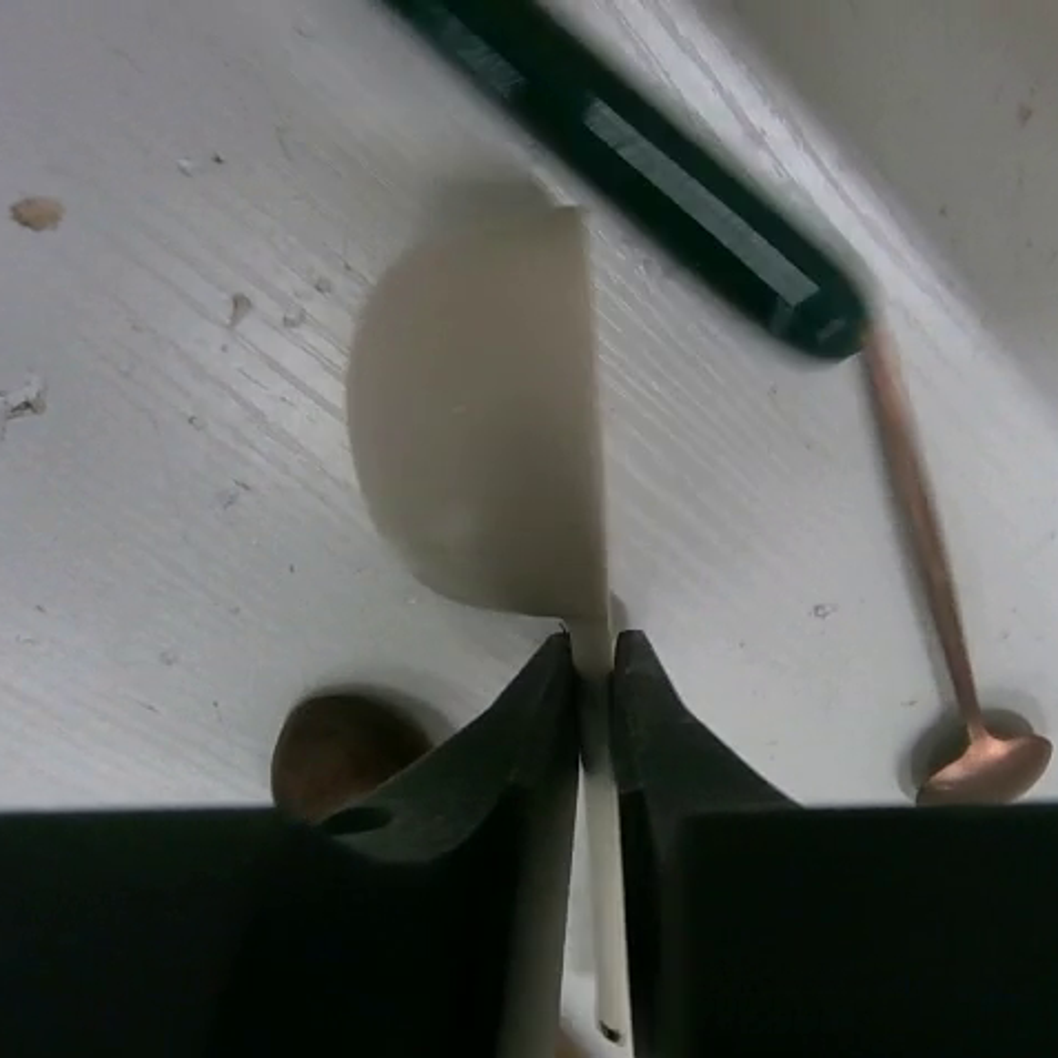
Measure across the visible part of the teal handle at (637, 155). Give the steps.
Physical size ≈ 1.2 cm
Endpoints: (603, 195), (667, 121)
Size in pixels = √((667 − 603)² + (195 − 121)²) = 98 px
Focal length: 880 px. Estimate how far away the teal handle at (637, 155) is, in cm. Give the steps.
Distance from the camera = focal length × physical size / size in pixels = 880 × 1.2 / 98 = 10.8 cm
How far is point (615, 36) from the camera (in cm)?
10.4
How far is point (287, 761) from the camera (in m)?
0.150
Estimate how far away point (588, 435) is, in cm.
13.0
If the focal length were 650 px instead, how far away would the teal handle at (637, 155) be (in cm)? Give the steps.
Distance from the camera = focal length × physical size / size in pixels = 650 × 1.2 / 98 = 8.0 cm
